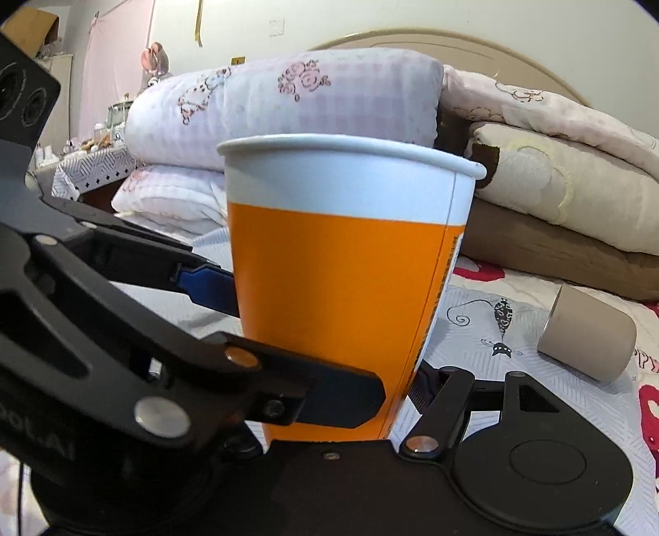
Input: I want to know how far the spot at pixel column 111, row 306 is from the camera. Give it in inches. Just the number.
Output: 2
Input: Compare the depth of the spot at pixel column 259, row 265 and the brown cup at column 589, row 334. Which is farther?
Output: brown cup at column 589, row 334
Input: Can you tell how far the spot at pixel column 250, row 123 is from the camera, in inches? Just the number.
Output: 16
